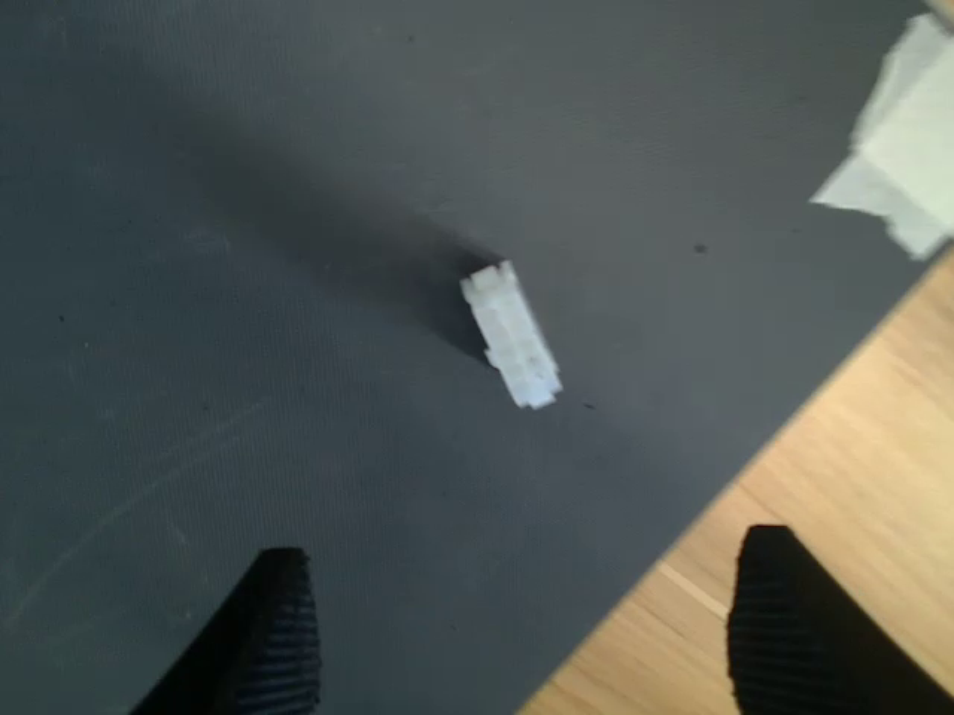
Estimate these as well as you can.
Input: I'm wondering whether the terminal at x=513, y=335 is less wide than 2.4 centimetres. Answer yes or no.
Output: Yes.
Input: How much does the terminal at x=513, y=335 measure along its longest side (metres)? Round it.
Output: About 0.03 metres.
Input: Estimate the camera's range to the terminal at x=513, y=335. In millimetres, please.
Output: About 183 millimetres.
